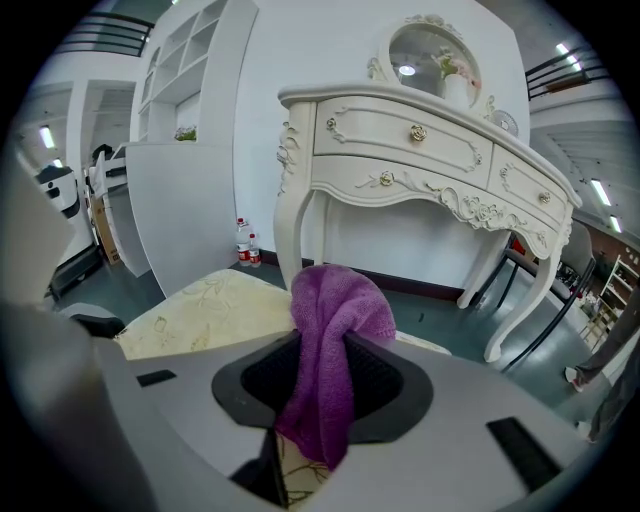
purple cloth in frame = 1.
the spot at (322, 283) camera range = 12cm.
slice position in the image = Not in this picture.
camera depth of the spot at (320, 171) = 30cm.
